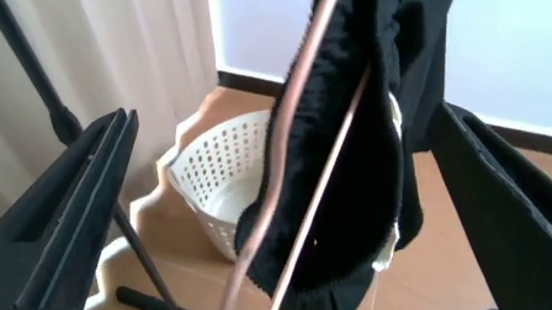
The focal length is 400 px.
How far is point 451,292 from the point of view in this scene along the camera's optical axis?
4.173ft

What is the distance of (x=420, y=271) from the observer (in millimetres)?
1321

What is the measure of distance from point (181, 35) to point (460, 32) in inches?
36.39

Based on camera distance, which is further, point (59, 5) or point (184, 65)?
point (184, 65)

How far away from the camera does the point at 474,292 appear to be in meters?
1.265

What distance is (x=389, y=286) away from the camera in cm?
129.5

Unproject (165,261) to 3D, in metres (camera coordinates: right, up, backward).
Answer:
(-0.364, -0.346, -1.312)

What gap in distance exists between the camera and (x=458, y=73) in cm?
142.2

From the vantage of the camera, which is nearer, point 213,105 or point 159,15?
point 159,15

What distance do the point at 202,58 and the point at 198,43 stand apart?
0.078 meters

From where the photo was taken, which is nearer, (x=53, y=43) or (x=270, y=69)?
(x=53, y=43)

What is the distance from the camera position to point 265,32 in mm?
1551

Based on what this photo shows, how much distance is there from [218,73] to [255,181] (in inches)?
23.66

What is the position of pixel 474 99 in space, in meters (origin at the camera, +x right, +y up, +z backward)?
(0.713, 0.205, -1.484)

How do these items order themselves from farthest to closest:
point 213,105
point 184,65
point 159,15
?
point 213,105
point 184,65
point 159,15

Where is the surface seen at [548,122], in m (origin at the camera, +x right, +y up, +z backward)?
(0.954, 0.117, -1.461)

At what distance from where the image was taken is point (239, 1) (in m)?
1.482

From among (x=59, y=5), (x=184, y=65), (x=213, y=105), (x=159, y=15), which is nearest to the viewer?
(x=59, y=5)

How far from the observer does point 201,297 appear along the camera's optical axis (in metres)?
1.235

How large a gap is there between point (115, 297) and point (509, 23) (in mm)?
1477

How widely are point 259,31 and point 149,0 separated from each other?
53.1cm

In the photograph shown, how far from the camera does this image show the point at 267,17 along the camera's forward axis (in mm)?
1496

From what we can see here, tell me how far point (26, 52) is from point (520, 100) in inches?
59.36
